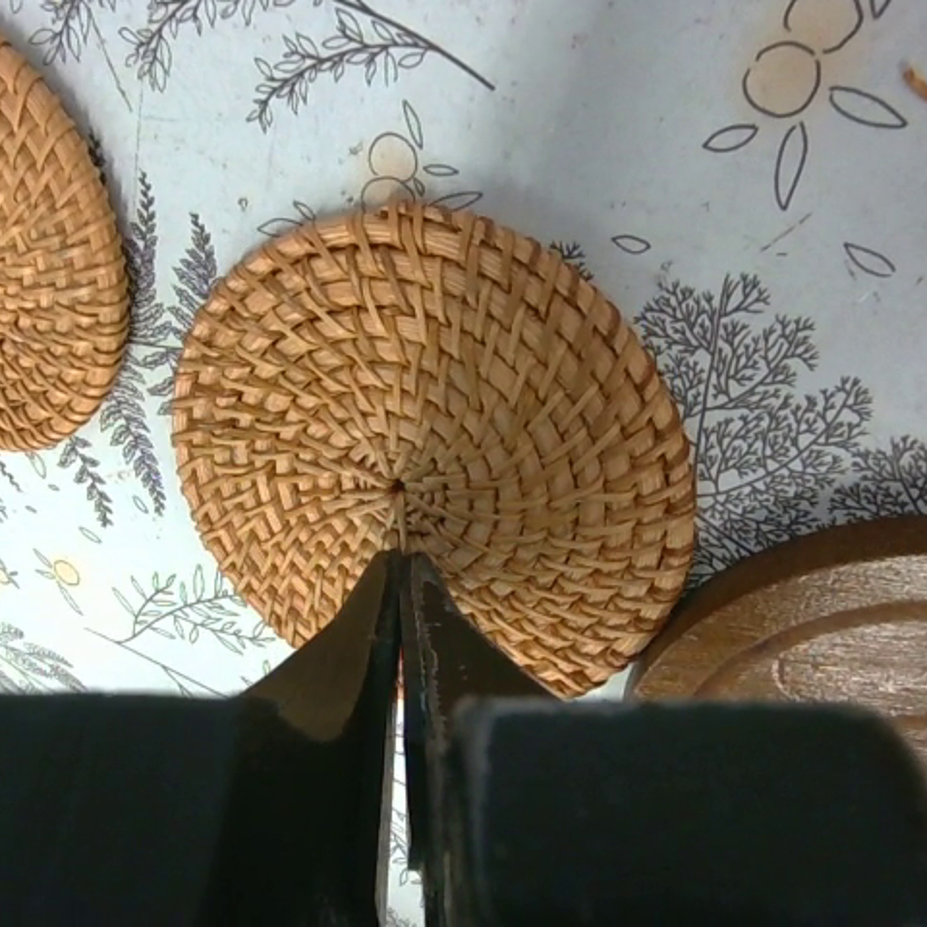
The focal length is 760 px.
> Suppose the dark wooden coaster near column 887, row 617 gets bumped leftward in the photo. Does that move it toward the centre?
yes
> Moving sideways at a steady speed, the dark wooden coaster near column 887, row 617 would exit the picture slowest by heading which way, left or right?
left
